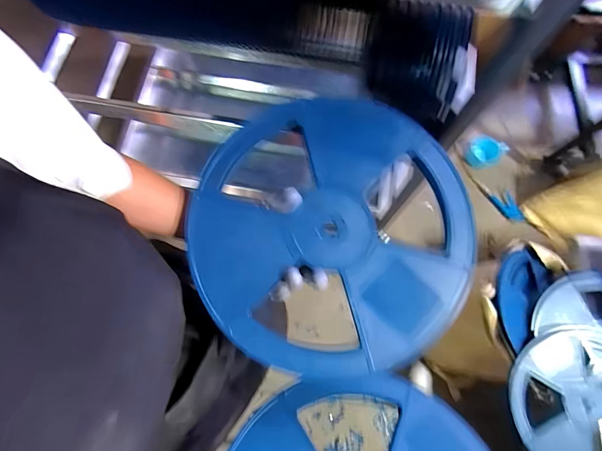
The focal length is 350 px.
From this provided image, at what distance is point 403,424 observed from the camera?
0.401 m

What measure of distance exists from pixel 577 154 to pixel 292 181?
4.432 ft

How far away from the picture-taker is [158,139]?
1.280m

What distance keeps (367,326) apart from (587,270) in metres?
0.755

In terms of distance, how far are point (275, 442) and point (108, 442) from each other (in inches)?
8.05

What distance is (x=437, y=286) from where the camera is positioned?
385 mm

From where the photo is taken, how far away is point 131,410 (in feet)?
0.891

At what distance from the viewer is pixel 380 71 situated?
0.715 m

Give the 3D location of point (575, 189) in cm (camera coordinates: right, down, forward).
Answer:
(93.7, -12.2, 118.0)

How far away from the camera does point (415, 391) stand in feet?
1.361

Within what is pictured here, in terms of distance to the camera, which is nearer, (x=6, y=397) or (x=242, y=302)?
(x=6, y=397)

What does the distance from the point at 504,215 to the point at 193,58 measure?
1334mm

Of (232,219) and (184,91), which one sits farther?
(184,91)

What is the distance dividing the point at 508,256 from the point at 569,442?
0.418 meters

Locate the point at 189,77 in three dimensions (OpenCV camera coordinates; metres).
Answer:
(-0.443, -0.586, 1.367)

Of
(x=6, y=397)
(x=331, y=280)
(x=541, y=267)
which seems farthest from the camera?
(x=331, y=280)

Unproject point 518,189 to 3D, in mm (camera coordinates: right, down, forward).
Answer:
(866, -142, 1375)

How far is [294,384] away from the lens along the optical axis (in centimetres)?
42.8

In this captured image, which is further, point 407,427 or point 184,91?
point 184,91

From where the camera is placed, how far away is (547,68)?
1.415 meters

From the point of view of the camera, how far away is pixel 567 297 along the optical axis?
81.9 centimetres

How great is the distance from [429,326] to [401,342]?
0.036 meters

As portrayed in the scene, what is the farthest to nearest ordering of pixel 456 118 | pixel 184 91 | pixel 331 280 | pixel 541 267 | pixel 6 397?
pixel 184 91
pixel 331 280
pixel 541 267
pixel 456 118
pixel 6 397
